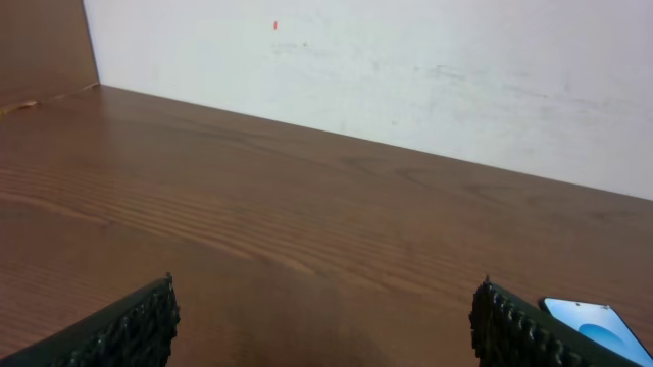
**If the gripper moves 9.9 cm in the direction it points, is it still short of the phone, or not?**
Yes

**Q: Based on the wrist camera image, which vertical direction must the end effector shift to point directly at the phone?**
Down

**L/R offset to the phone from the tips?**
25.4 cm right

